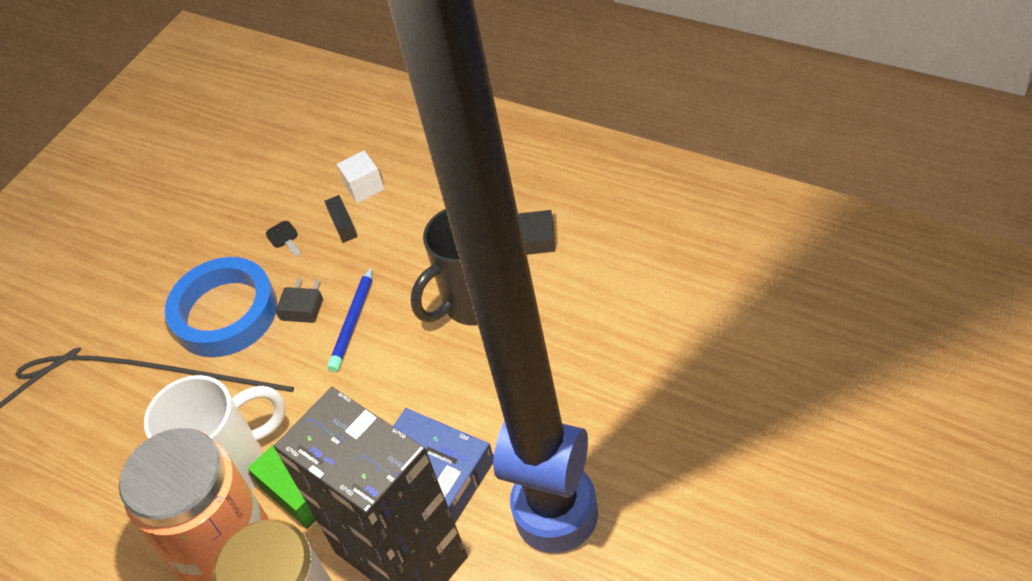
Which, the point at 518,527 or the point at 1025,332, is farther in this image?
the point at 1025,332

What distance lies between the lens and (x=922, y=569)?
922mm

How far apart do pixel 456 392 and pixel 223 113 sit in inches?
19.36

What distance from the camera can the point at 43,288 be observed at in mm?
1240

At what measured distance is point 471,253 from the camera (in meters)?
0.708

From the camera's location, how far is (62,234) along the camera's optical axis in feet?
4.216

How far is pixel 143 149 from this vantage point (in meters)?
1.350

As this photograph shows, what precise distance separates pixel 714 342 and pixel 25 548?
24.72 inches

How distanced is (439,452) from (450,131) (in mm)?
443

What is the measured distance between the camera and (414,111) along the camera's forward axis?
1.324 m

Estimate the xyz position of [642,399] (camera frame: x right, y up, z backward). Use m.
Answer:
(0.110, -0.095, -1.052)

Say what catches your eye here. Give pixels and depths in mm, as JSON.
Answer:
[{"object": "jar", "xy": [186, 499], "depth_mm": 896}]

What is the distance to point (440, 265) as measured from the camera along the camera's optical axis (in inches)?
42.10

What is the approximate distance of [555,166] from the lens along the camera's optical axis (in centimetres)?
124.1

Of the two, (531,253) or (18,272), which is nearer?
(531,253)

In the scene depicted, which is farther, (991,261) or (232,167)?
(232,167)

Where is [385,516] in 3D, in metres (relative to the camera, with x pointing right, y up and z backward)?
(-0.091, -0.157, -0.847)

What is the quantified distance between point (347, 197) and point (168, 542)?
0.456 meters
